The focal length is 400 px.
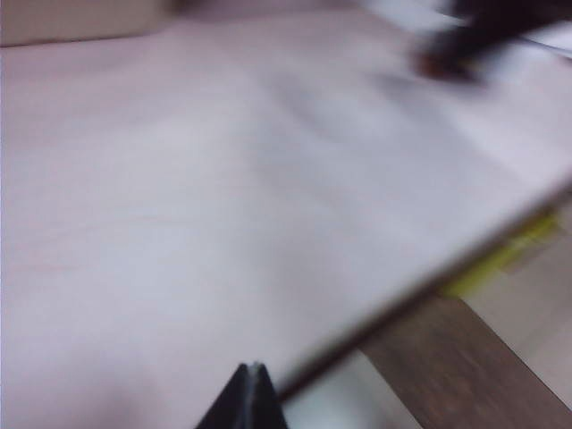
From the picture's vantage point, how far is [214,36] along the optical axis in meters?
0.281

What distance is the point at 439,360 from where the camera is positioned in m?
0.933

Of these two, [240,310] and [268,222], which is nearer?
[240,310]

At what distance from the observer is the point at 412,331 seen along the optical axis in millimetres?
971

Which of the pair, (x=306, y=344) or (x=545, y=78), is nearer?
(x=306, y=344)

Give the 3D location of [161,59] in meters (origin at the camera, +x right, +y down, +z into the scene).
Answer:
(-0.084, -0.099, 0.259)

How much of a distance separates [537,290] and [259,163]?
1.110 meters

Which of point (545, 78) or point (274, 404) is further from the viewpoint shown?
point (545, 78)

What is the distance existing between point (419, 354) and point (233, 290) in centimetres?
87.8

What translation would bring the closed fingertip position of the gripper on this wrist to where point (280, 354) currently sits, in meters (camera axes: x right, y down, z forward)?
(0.004, 0.016, 0.063)

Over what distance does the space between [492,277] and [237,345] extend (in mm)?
1087

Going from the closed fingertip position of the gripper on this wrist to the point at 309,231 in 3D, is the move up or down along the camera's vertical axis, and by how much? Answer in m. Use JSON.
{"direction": "up", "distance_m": 0.031}

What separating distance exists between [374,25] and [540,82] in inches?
5.03

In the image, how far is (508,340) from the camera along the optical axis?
98.3cm

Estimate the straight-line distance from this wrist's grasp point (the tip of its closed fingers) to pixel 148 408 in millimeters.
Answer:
68

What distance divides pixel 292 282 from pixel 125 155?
4.29 inches

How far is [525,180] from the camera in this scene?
0.756ft

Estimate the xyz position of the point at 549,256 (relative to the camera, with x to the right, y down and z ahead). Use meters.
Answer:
(0.718, 0.116, 1.146)

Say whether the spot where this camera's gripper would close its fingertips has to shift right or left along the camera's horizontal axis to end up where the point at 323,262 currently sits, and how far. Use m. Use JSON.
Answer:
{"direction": "right", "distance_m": 0.023}

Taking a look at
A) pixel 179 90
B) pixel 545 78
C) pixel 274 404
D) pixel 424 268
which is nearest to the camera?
pixel 274 404

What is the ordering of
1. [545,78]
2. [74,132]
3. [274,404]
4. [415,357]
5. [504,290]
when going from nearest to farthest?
[274,404]
[74,132]
[545,78]
[415,357]
[504,290]

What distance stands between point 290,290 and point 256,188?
0.058 meters

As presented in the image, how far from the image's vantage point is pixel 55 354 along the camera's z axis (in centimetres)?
14.8

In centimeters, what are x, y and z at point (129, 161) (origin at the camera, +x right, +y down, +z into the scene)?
(-8.3, -2.7, 20.6)

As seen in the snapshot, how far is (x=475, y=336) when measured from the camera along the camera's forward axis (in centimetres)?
97.8

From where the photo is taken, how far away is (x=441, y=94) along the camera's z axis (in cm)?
27.0

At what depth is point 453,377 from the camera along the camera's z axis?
0.913 metres
